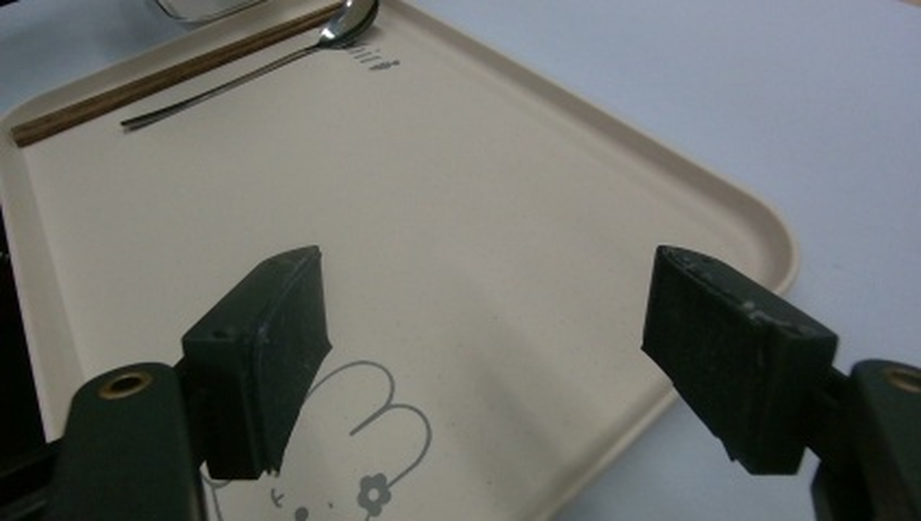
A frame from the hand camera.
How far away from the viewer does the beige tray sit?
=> 0.211 m.
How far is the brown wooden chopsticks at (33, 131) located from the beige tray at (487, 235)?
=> 0.295 m.
